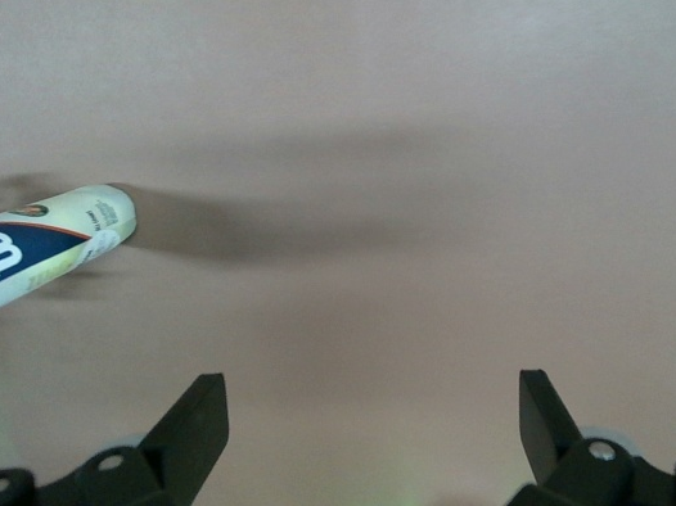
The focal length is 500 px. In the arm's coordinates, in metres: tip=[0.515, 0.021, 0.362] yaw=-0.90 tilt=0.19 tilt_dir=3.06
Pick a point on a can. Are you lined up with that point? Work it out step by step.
Can: pixel (48, 236)
Going straight down, the gripper lands at: (437, 169)
Error right in the picture: about -0.342 m
Error up in the picture: about -0.040 m
Picture right, in the arm's axes = (cos(yaw), sin(yaw)) = (cos(-0.90), sin(-0.90)) = (0.622, -0.783)
Picture up, in the arm's axes = (-sin(yaw), cos(yaw)) = (0.783, 0.622)
Move = error right * picture right + error up * picture up = -0.342 * (0.622, -0.783) + (-0.040) * (0.783, 0.622) = (-0.244, 0.243) m
New position = tip + move = (0.515, 0.021) + (-0.244, 0.243) = (0.271, 0.264) m
Length of the move = sqrt((-0.244)^2 + 0.243^2) = 0.344 m
Lined up (within 0.02 m)? 0.344 >= 0.02, so no
